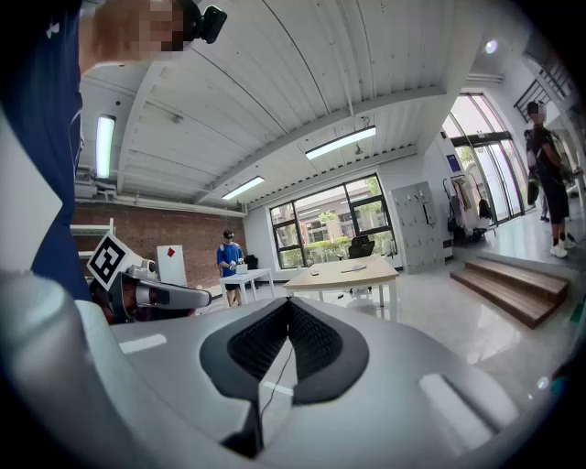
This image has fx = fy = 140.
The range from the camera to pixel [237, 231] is 15.1 feet.
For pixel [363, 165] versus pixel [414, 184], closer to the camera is pixel [414, 184].
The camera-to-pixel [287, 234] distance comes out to 14.6 feet.
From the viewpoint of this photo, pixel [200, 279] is 10.0 feet away.
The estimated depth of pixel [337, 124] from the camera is 5.3 feet.
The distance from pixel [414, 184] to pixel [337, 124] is 6.9 feet.
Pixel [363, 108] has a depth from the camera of 4.6 feet.
